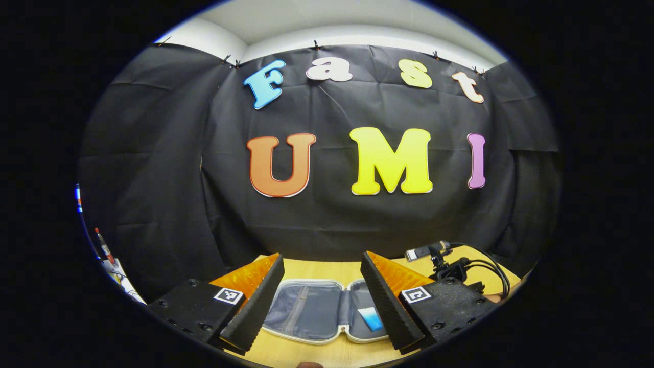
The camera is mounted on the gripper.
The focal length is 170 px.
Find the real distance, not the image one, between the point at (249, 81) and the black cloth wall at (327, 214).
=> 84.4 cm
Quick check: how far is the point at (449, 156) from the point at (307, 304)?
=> 74.5 cm
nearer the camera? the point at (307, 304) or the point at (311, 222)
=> The point at (307, 304)
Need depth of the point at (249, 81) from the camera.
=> 60.1 cm
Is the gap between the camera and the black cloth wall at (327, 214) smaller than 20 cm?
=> Nope
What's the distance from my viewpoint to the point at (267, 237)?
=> 63.2 cm
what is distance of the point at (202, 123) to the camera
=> 55.8 cm
